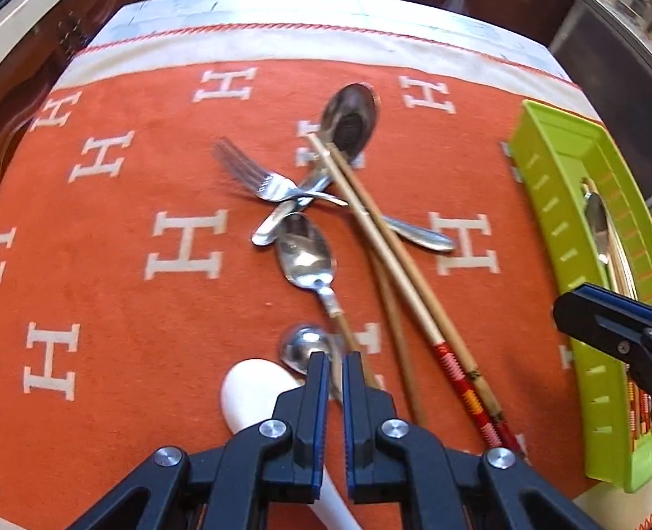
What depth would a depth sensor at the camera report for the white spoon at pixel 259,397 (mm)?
Its depth is about 151 mm.
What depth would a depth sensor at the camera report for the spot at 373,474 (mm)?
Its depth is about 66 mm.
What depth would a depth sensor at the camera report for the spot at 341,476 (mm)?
Its depth is about 150 mm.
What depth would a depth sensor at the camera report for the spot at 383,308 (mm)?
Its depth is about 189 mm.
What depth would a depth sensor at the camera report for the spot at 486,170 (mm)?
Its depth is about 242 mm.
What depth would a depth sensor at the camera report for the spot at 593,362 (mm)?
Its depth is about 165 mm.
